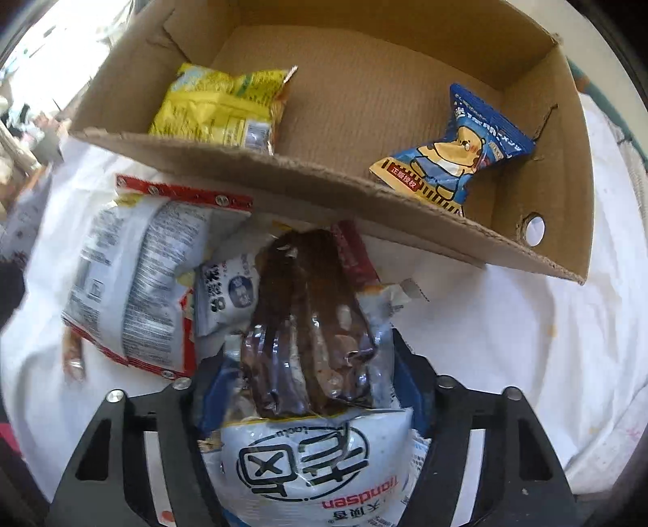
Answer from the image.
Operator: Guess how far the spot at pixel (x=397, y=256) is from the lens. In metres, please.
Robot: The camera is 0.137 m from the spot at pixel (x=397, y=256).
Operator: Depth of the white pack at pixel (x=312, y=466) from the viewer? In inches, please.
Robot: Around 2.3 in.
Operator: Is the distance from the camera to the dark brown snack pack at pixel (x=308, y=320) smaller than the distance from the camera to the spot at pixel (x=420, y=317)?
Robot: yep
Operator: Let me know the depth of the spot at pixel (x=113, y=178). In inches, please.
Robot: Its depth is about 5.7 in.
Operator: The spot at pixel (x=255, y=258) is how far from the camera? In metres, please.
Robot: It's about 0.122 m away.
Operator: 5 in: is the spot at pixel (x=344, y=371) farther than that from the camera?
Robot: nope
